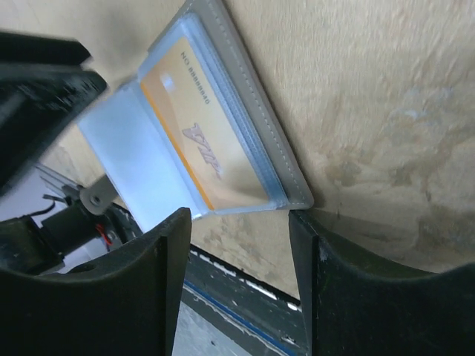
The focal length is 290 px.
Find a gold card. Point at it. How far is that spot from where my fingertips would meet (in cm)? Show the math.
Where the fingertips would meet: pixel (240, 213), depth ≈ 15.0 cm
Gold card: pixel (177, 89), depth ≈ 14.2 cm
Ahead = object depth - fingertip depth = 14.2 - 15.0 = -0.8 cm
Right of the fingertips ≈ -3.1 cm
Down from the fingertips ≈ -6.1 cm
Straight-line distance = √(ahead² + right² + down²) = √((-0.8)² + (-3.1)² + (-6.1)²) = 6.9 cm
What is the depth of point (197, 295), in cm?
30.7
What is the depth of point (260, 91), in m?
0.121
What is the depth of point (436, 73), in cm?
8.1
